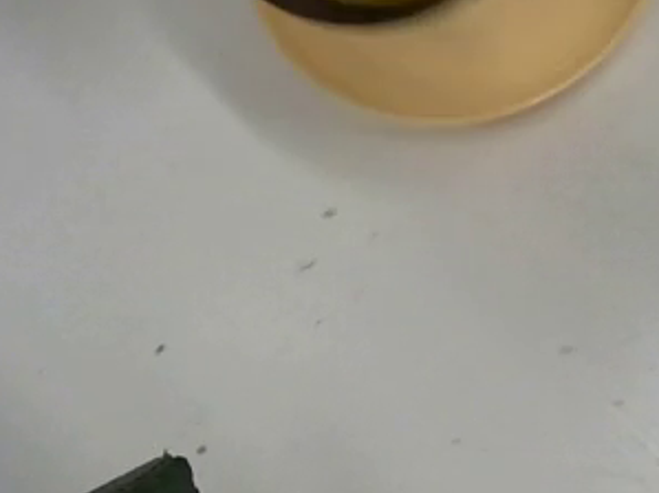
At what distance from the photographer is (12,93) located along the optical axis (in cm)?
48.5

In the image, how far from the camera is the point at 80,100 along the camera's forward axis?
47.4cm

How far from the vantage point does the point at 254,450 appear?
0.40 m

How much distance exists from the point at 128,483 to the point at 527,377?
271 millimetres

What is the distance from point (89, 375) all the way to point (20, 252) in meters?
0.07

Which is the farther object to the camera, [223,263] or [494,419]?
[223,263]

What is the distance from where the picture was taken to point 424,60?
0.43 m

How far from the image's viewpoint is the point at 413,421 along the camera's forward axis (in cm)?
38.3

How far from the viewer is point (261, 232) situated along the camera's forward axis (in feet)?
1.41

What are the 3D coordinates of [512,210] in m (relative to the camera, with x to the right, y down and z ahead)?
(0.084, -0.017, 0.399)

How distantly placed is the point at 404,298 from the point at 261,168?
0.10 metres

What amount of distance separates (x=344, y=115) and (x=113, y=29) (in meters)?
0.13

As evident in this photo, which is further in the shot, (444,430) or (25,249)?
(25,249)

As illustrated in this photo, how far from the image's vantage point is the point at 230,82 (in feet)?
1.49

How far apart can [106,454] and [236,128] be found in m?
0.17

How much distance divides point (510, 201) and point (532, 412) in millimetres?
98

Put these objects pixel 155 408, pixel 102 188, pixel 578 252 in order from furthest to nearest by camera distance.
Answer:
pixel 102 188 > pixel 155 408 > pixel 578 252

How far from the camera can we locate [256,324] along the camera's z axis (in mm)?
415

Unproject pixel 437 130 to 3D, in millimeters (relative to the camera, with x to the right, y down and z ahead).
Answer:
(52, -54, 419)

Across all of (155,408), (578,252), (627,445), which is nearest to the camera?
(627,445)

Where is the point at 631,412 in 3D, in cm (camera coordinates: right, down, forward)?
(13.0, 7.1, 35.8)

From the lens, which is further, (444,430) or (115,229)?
(115,229)

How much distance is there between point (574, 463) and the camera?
359 mm
